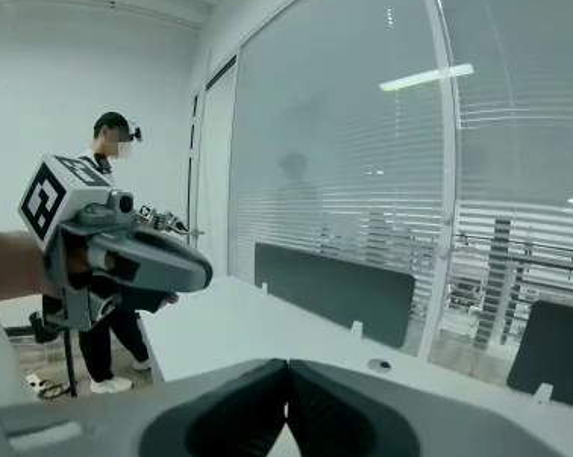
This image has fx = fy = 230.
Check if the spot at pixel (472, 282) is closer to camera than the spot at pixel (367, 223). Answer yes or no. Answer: Yes.
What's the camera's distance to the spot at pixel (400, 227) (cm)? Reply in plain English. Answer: Roughly 65.3 cm from the viewpoint.
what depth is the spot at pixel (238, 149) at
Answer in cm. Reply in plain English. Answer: Maybe 140.3 cm.
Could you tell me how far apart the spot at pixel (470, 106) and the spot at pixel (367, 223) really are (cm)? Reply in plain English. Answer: I get 47.5 cm.
